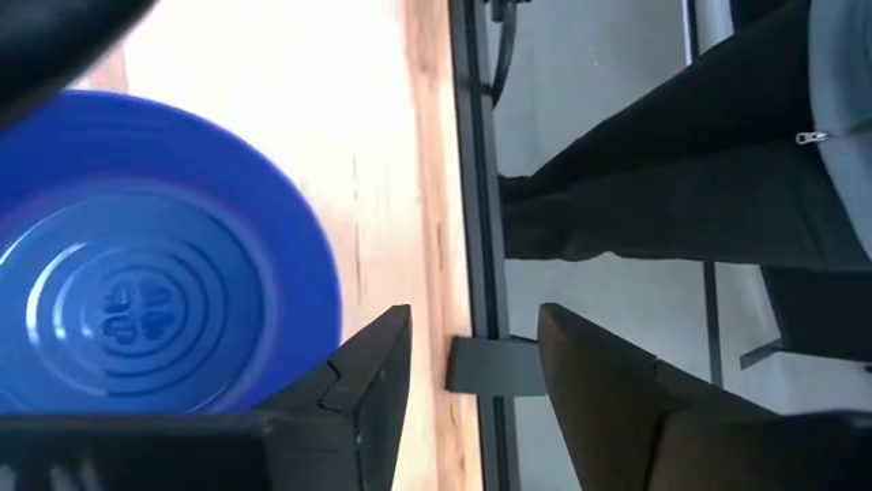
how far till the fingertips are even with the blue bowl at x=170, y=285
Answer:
1.9in
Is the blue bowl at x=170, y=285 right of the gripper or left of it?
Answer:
left
